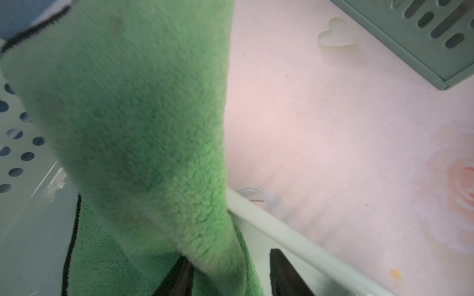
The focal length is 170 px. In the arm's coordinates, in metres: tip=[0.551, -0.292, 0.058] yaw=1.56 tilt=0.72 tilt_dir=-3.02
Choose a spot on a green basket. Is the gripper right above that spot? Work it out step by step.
Green basket: pixel (425, 30)
Going straight down, the gripper lands at: (238, 234)
Error right in the picture: about 0.133 m
Error up in the picture: about 0.130 m
Picture right, in the arm's axes = (cos(yaw), sin(yaw)) = (cos(1.56), sin(1.56)) = (0.011, 1.000)
Picture up, in the arm's axes = (-sin(yaw), cos(yaw)) = (-1.000, 0.011)
Move = error right * picture right + error up * picture up = 0.133 * (0.011, 1.000) + 0.130 * (-1.000, 0.011) = (-0.129, 0.134) m
Target = tip + move = (0.551, -0.292) + (-0.129, 0.134) = (0.422, -0.158) m
Distance to move = sqrt((-0.129)^2 + 0.134^2) = 0.186 m
Lined up (within 0.02 m)? 0.186 >= 0.02, so no
